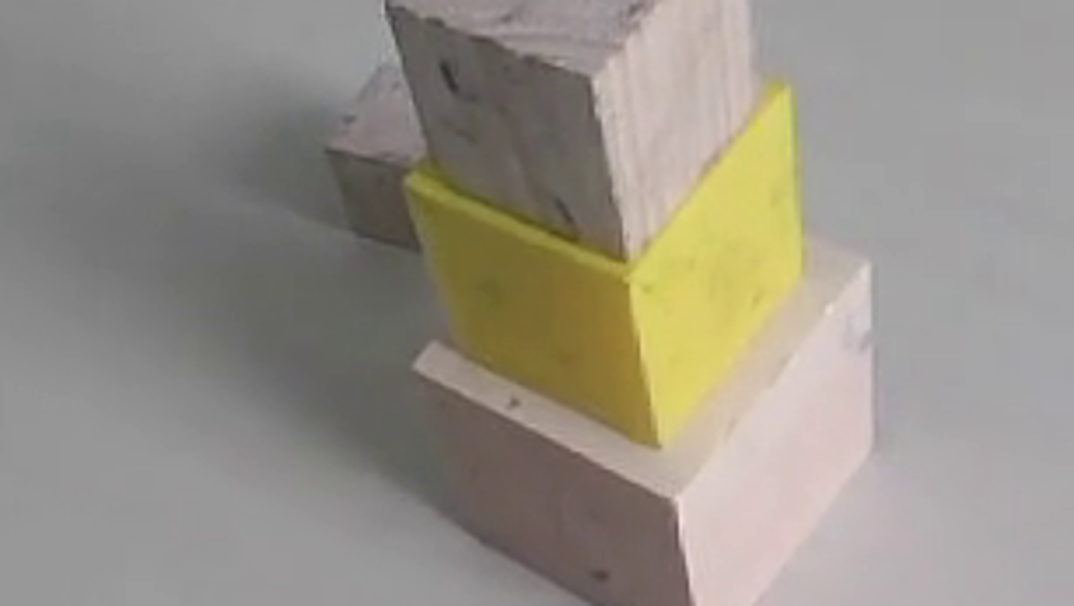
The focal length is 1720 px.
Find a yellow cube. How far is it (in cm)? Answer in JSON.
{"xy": [620, 341], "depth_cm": 36.5}
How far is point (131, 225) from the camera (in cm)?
58.4
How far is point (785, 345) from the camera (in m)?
0.396
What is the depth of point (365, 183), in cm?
53.8
